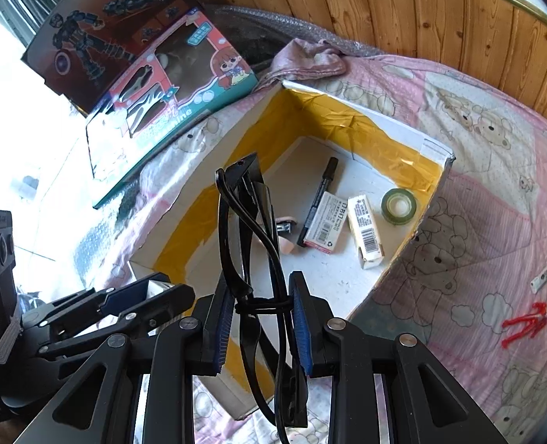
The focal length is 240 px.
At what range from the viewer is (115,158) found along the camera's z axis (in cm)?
45.6

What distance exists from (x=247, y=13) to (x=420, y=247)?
0.599m

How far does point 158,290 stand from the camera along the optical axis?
0.153 m

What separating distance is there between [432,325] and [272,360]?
0.229m

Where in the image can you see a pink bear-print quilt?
[497,199]

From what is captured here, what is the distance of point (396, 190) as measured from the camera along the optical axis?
0.947 ft

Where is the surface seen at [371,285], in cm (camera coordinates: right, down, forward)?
(12.0, 7.7, 26.9)

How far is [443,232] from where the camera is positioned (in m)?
0.256

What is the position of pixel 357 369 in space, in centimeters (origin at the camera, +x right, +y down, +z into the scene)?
(2.5, 4.3, 5.8)

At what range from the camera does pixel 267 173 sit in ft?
1.183

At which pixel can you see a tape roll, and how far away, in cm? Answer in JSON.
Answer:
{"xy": [400, 206], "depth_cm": 28.2}

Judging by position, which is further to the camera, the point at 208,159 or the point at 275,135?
the point at 275,135

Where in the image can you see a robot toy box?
[106,30]

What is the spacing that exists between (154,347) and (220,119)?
1.400ft

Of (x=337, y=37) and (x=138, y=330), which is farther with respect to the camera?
(x=337, y=37)

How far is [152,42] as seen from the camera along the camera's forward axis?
1.383 feet

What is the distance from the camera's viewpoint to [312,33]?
398mm

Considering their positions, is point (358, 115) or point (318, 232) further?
point (318, 232)

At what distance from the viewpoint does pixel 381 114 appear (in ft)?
0.682

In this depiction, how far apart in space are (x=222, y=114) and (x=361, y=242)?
0.342 m
